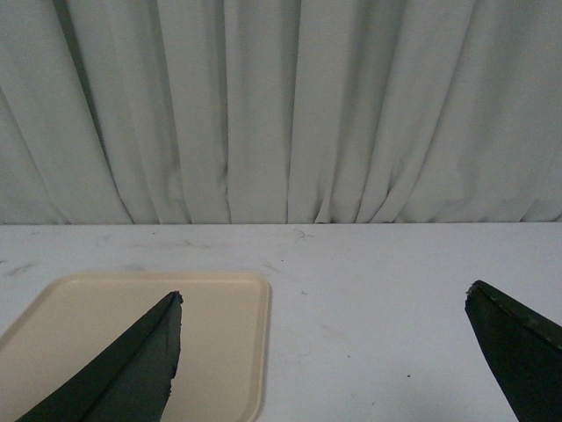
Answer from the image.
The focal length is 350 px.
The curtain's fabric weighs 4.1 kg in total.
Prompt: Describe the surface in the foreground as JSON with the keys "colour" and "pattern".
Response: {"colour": "white", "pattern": "faint grey marbling"}

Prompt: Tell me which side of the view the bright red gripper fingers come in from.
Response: The gripper fingers are black, not bright red, and they come in from the lower left and lower right.

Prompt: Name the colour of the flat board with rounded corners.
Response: Beige

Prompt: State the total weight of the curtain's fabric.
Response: The curtain's fabric weighs 4.1 kg in total.

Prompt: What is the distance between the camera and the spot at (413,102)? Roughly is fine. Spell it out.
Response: Four hundred seventy-nine millimetres

